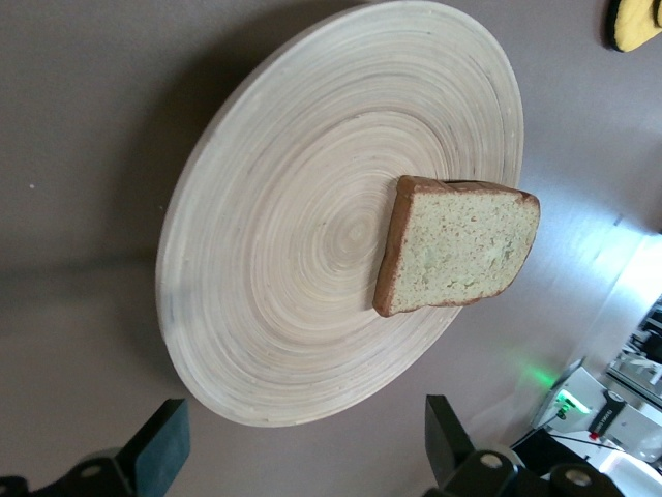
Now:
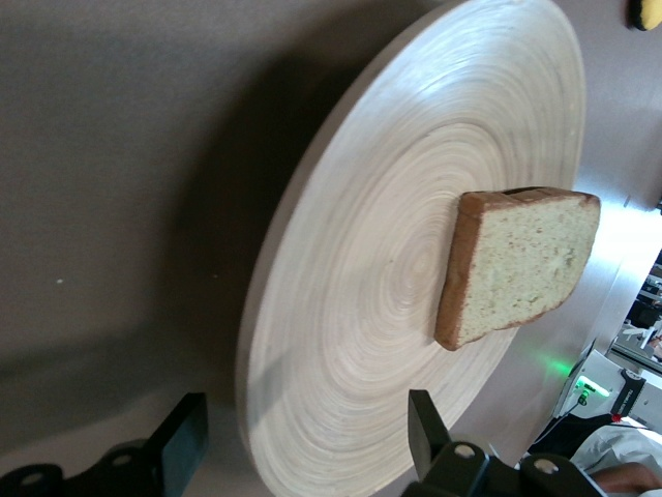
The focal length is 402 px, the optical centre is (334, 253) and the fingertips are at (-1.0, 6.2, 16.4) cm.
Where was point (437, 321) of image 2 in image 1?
[375, 290]
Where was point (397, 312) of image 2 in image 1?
[332, 272]
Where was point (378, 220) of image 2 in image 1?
[308, 183]
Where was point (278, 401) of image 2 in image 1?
[198, 314]
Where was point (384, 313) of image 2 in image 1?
[317, 270]
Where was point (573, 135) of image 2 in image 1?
[513, 137]
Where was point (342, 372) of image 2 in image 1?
[272, 312]
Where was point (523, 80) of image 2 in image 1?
[455, 80]
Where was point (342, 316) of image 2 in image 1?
[272, 262]
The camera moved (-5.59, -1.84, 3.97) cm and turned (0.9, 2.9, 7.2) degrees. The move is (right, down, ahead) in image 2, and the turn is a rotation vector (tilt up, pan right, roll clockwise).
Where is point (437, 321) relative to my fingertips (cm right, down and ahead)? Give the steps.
In image 1: (375, 290)
Lens distortion: small
Corrected for the turn = (375, 290) rotated by (-0.9, -2.9, -7.2) degrees = (359, 292)
Parallax in x = 359 - 437 = -78 px
Pixels from centre = 359 - 334 = 25 px
Depth = (focal length × move right - pixels from centre × move ahead) / parallax = (402 × (-5.59) - 25 × 3.97) / (-78) = (-2247.18 - 99.25) / (-78) = -2346.43 / (-78) = 30.1 cm
Right of the camera = (x - centre x) × depth / focal length = (437 - 334) × 30.1 / 402 = 7.7 cm
Down from the camera = (y - centre y) × depth / focal length = (321 - 253) × 30.1 / 402 = 5.1 cm
Offset = (right, down, depth) - fingertips = (7.7, 5.1, 30.1) - (-1.0, 6.2, 16.4) = (8.7, -1.1, 13.7) cm
Between the fingers? no
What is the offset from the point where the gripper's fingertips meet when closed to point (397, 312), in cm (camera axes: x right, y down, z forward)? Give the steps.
In image 1: (332, 272)
Lens distortion: small
Corrected for the turn = (332, 272) rotated by (-0.9, -2.9, -7.2) degrees = (314, 280)
Parallax in x = 314 - 397 = -83 px
Pixels from centre = 314 - 334 = -20 px
Depth = (focal length × move right - pixels from centre × move ahead) / parallax = (402 × (-5.59) - (-20) × 3.97) / (-83) = (-2247.18 - (-79.4)) / (-83) = -2167.78 / (-83) = 26.1 cm
Right of the camera = (x - centre x) × depth / focal length = (397 - 334) × 26.1 / 402 = 4.1 cm
Down from the camera = (y - centre y) × depth / focal length = (312 - 253) × 26.1 / 402 = 3.8 cm
Offset = (right, down, depth) - fingertips = (4.1, 3.8, 26.1) - (-1.0, 6.2, 16.4) = (5.1, -2.4, 9.7) cm
Between the fingers? no
